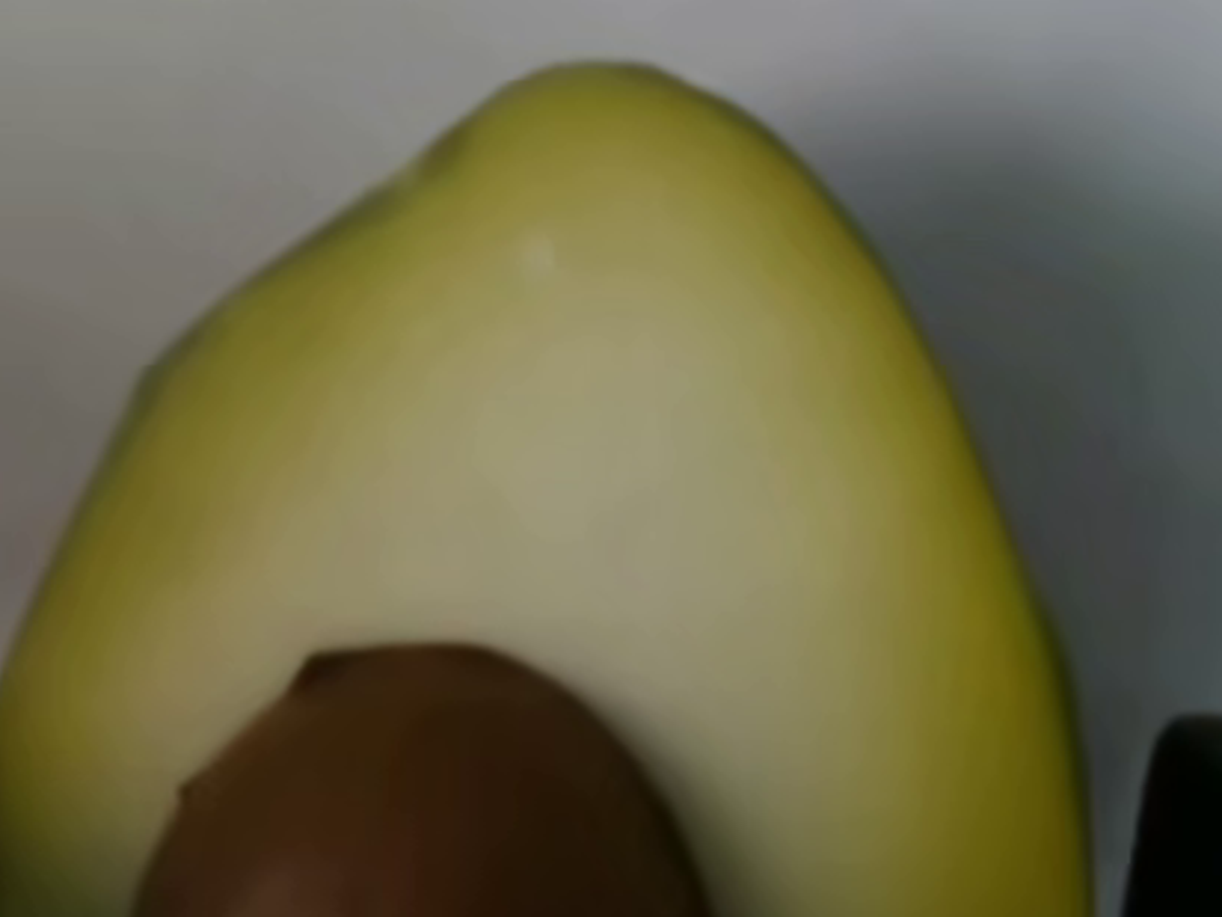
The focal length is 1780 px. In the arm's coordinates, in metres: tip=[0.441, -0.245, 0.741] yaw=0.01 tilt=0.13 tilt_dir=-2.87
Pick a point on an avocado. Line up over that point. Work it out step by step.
Avocado: pixel (606, 497)
Where the gripper would land: (434, 788)
Gap right in the picture ≈ 0.010 m
Gap up in the picture ≈ 0.025 m
Picture right, in the arm's axes = (cos(yaw), sin(yaw)) = (cos(0.01), sin(0.01)) = (1.000, 0.010)
Picture up, in the arm's axes = (-sin(yaw), cos(yaw)) = (-0.010, 1.000)
Move = gap right * picture right + gap up * picture up = 0.010 * (1.000, 0.010) + 0.025 * (-0.010, 1.000) = (0.010, 0.025) m
New position = tip + move = (0.441, -0.245) + (0.010, 0.025) = (0.451, -0.220) m
Length of the move = sqrt(0.010^2 + 0.025^2) = 0.027 m
Already lined up (within 0.02 m)? 0.027 >= 0.02, so no
